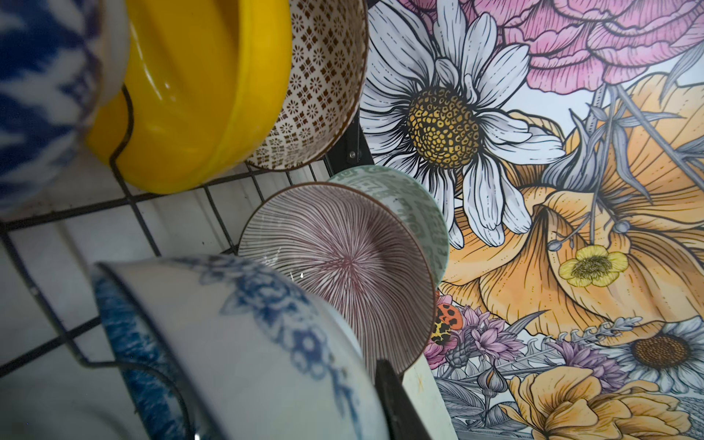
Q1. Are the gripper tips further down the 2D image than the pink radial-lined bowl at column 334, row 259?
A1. Yes.

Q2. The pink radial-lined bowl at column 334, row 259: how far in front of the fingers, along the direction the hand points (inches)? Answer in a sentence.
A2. The fingertips would come level with the pink radial-lined bowl at column 334, row 259 after a forward move of 3.6 in.

